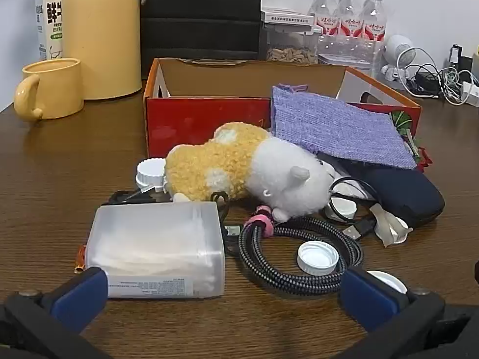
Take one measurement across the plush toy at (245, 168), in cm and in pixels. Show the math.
Actual size ≈ 13.1 cm
Opposite edges: (168, 153), (330, 186)
Size in the image = sqrt((330 - 168)^2 + (186 - 153)^2) = 165 px
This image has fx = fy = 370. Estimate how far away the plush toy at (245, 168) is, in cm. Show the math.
Depth = focal length * actual size / size in the image = 370 * 13.1 / 165 = 29.4 cm
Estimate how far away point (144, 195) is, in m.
0.302
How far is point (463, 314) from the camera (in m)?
0.077
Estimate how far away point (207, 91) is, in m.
0.586
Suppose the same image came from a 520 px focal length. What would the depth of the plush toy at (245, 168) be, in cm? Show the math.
Depth = focal length * actual size / size in the image = 520 * 13.1 / 165 = 41.3 cm
